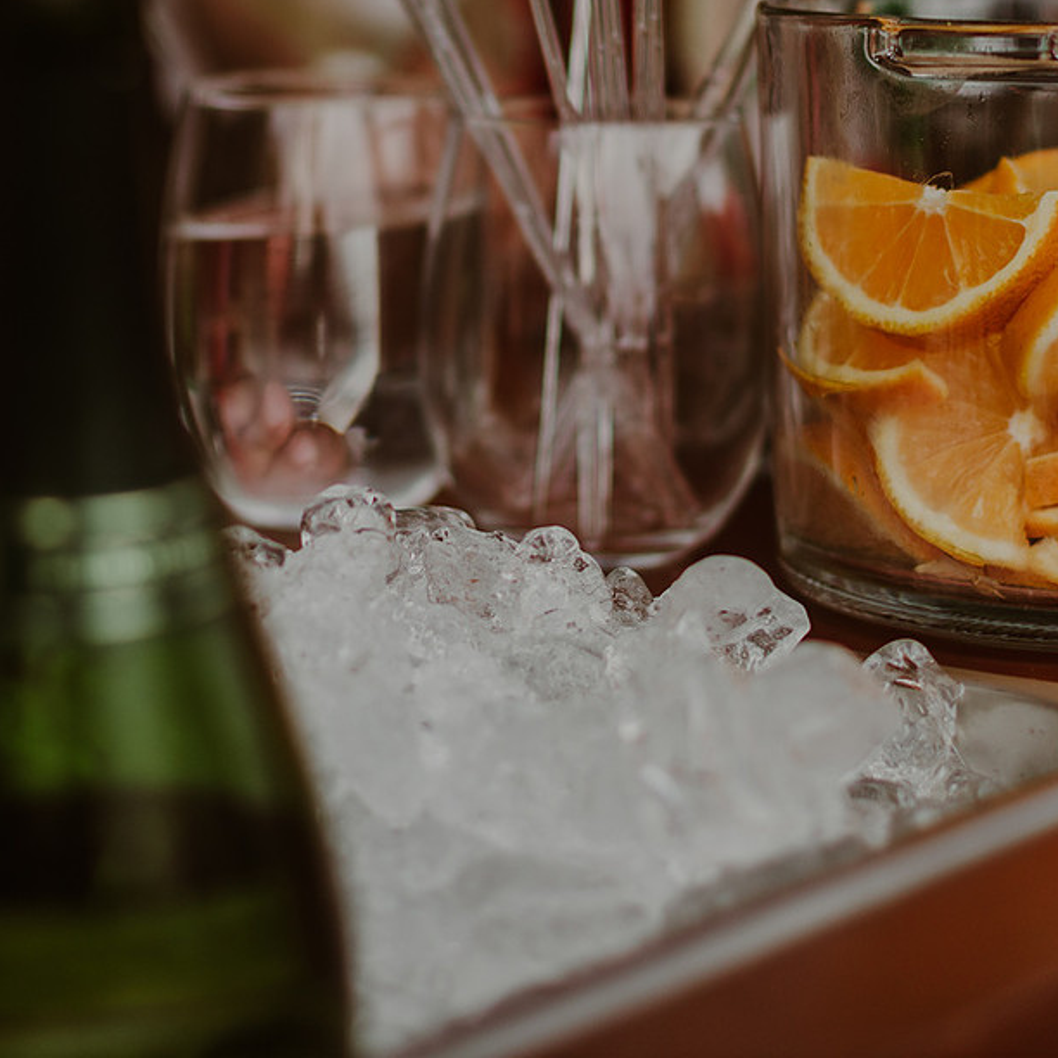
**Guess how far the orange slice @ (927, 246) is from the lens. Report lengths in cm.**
I'd estimate 98.0cm.

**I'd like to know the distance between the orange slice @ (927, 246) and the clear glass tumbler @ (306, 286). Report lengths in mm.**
About 215mm apart.

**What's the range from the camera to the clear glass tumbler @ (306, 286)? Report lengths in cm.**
The clear glass tumbler @ (306, 286) sits about 111.4cm away.

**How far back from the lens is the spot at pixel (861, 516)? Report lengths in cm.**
I'd say 100.6cm.

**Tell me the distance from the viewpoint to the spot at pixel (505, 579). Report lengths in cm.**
About 93.4cm from the camera.

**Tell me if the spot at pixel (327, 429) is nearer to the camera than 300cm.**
Yes

